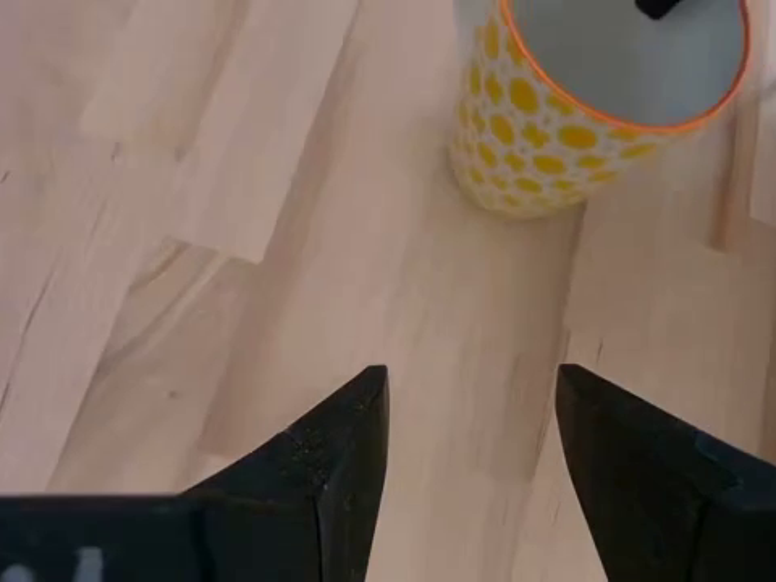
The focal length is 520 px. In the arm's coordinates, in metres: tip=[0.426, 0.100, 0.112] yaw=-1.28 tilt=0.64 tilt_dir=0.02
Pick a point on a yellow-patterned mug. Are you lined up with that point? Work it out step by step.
Yellow-patterned mug: pixel (597, 80)
Going straight down, the gripper lands at: (401, 404)
Error right in the image ≈ 0.065 m
Error up in the image ≈ 0.122 m
Image right, in the arm's axes = (cos(yaw), sin(yaw)) = (cos(-1.28), sin(-1.28)) = (0.287, -0.958)
Image up, in the arm's axes = (-sin(yaw), cos(yaw)) = (0.958, 0.287)
Move = error right · image right + error up · image up = 0.065 · (0.287, -0.958) + 0.122 · (0.958, 0.287) = (0.136, -0.027) m
Goal = tip + move = (0.426, 0.100) + (0.136, -0.027) = (0.562, 0.073) m
Distance to move = √(0.136² + (-0.027)²) = 0.139 m
Lined up (within 0.02 m)? 0.139 ≥ 0.02, so no
